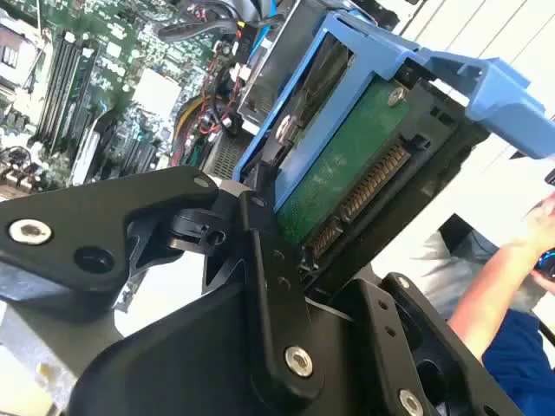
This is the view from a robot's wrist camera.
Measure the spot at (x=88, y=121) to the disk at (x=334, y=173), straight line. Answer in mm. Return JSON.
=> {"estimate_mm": 404}
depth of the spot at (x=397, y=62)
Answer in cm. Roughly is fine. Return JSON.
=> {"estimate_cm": 10}
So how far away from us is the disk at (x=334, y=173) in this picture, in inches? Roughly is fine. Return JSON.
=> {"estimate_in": 4}
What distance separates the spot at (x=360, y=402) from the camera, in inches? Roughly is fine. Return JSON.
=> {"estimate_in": 3}
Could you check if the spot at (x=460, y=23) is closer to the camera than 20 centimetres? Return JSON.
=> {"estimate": false}
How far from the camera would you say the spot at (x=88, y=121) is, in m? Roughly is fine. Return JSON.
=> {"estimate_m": 0.42}
